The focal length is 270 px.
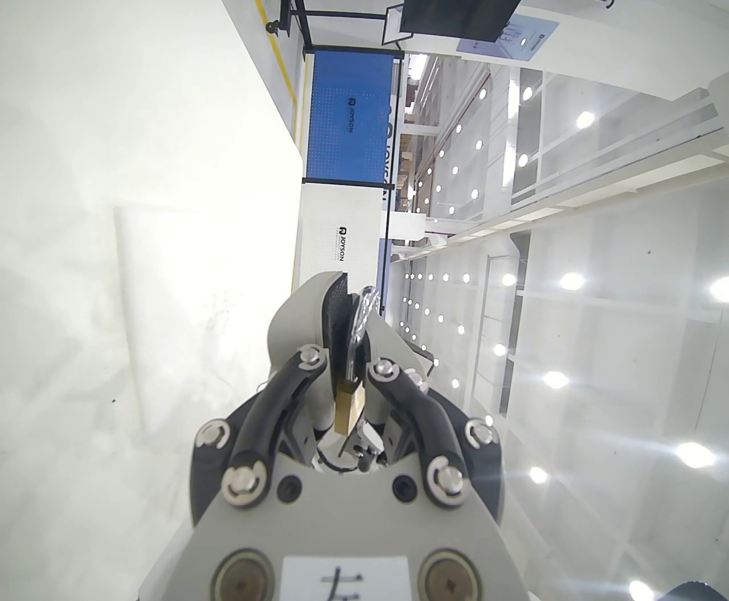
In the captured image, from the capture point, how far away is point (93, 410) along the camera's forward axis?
182 mm

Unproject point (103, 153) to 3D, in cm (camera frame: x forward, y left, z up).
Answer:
(16.4, 16.1, 9.5)

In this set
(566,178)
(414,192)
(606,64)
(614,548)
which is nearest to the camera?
(606,64)

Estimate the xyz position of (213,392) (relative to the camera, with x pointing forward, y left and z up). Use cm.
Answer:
(36.4, 18.9, -12.5)

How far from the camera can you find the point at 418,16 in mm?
1801

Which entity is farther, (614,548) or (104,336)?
(614,548)

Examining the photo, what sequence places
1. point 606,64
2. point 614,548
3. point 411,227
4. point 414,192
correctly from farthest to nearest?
point 414,192 > point 411,227 > point 614,548 > point 606,64

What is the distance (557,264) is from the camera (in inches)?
245.29

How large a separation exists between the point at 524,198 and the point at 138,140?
8.519 meters

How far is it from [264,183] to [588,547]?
27.303 feet

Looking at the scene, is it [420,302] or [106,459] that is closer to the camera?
[106,459]

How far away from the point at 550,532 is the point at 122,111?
8915 millimetres

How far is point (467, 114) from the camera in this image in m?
8.185

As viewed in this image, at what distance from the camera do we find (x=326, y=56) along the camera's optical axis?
2791 millimetres

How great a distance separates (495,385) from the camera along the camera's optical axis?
7539 millimetres

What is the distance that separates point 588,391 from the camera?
5283 mm

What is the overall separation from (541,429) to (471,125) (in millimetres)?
8614

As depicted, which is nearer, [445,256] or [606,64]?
[606,64]

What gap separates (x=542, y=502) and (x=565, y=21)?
844.0 centimetres

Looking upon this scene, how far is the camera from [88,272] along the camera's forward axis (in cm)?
16.7

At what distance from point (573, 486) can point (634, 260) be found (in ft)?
15.506

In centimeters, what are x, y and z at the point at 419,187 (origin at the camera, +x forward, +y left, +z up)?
(928.0, -227.4, 390.7)

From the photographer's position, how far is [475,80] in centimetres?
743.7
